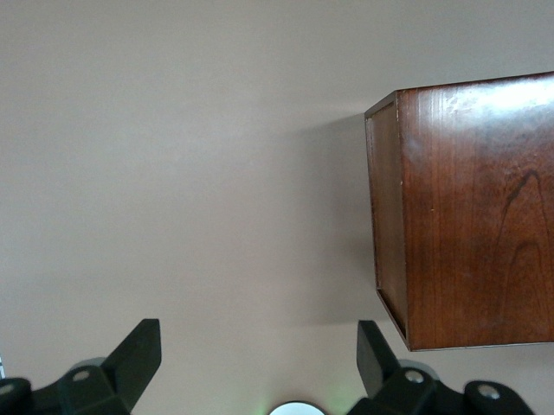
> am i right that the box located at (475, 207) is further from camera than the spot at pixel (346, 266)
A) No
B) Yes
A
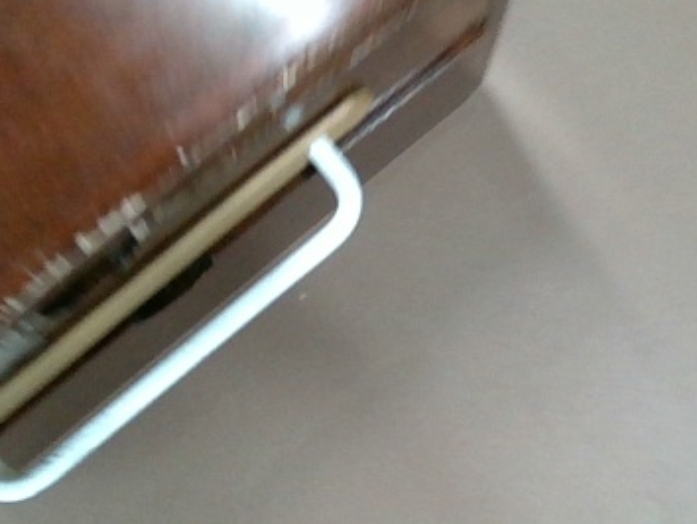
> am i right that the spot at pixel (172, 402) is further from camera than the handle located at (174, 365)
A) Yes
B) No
A
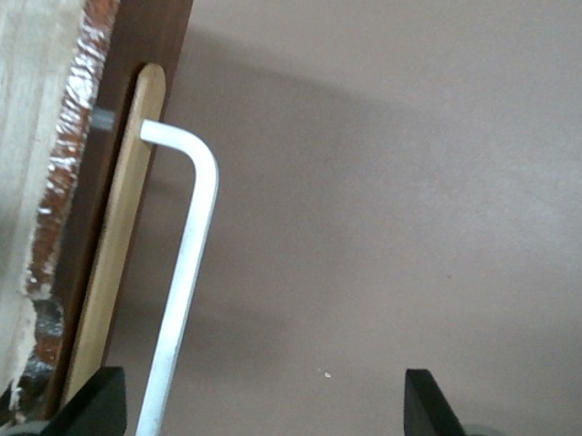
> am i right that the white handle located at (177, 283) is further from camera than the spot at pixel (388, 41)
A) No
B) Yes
A
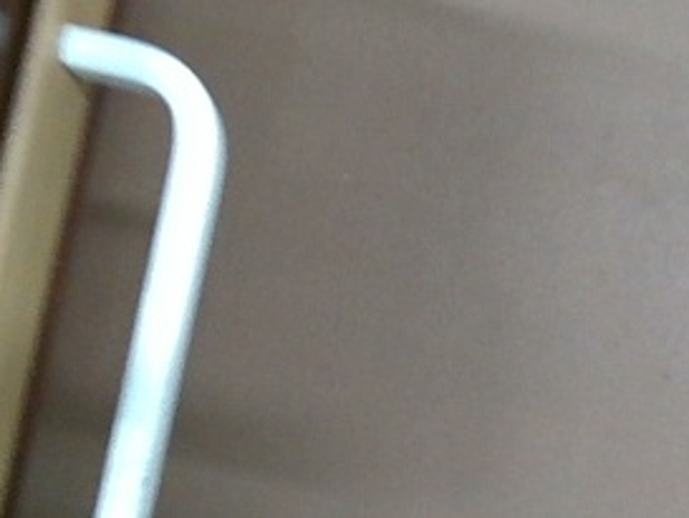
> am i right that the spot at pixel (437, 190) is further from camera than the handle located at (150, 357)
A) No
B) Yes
B
